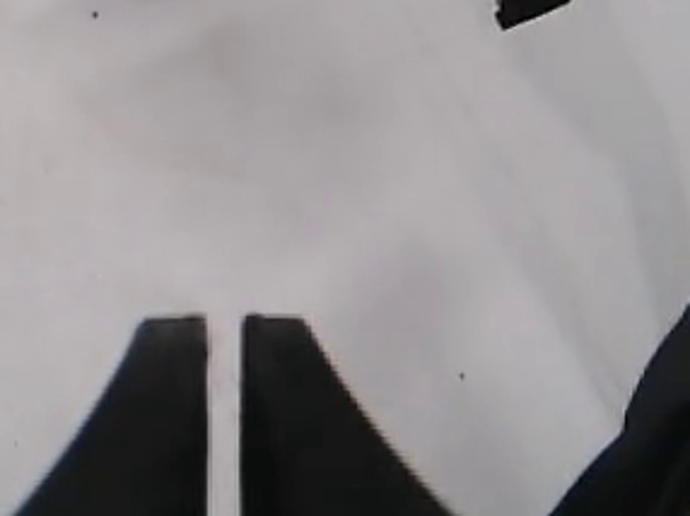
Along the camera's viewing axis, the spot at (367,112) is 529 mm out.
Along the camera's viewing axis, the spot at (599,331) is 593 mm out.
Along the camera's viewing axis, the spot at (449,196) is 549 mm out.
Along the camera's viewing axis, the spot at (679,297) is 648 mm out.
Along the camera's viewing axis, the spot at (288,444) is 93 mm out.
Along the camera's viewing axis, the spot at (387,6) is 561 mm out.
